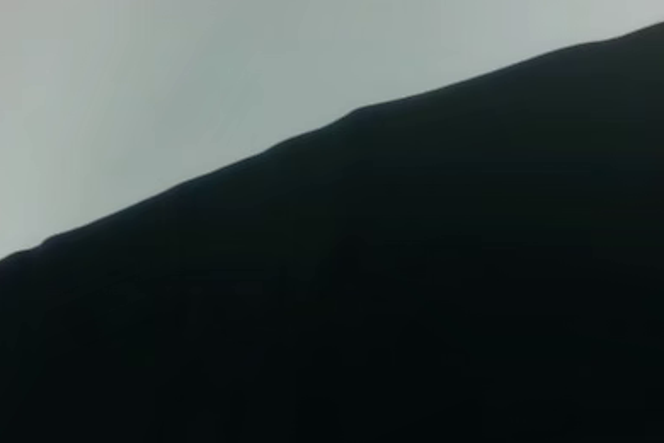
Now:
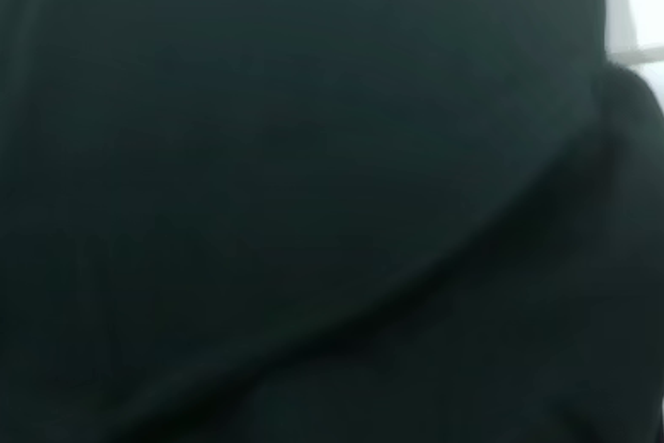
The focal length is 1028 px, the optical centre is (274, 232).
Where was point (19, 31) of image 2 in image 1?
[296, 330]
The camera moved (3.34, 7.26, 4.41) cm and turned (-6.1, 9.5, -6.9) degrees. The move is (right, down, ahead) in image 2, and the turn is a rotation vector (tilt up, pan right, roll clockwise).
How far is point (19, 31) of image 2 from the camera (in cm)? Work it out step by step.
Same point in image 1: (296, 330)
Lens distortion: small
Without the rotation = (296, 330) rotated by (6.1, -9.5, 6.9) degrees = (120, 212)
Disparity in y = 212 - 31 = 181 px
Pixels from centre = 212 - 232 = -20 px
Depth = (focal length * move down - pixels from centre * move ahead) / disparity = (1028 * 7.26 - (-20) * 4.41) / 181 = (7463.28 - (-88.2)) / 181 = 7551.48 / 181 = 41.7 cm
